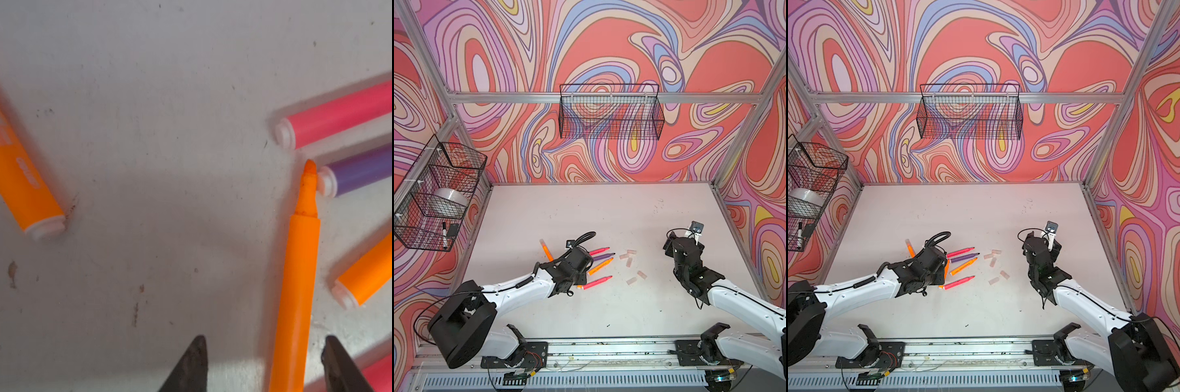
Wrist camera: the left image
What's the range from the camera to the point at (343, 371)? (in inches) Return JSON.
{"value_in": 2.6}

Depth estimate for the point at (5, 70), please. (in inches) Return JSON.
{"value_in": 6.0}

Can you tell me whether the orange pen located at (294, 296) or the point at (116, 153) is closer to the camera? Return JSON.
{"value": "orange pen located at (294, 296)"}

Is the point at (29, 320) more distant from the camera than 7.2 in? Return JSON.
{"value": false}

does the camera sit more than 8.4 in from the point at (183, 342)
Return JSON.
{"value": false}

Distance of the point at (139, 186) from the lens? (in inches) Return JSON.
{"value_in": 5.5}

camera to the point at (263, 153) distance pls
(in inches) Return JSON.
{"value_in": 5.2}

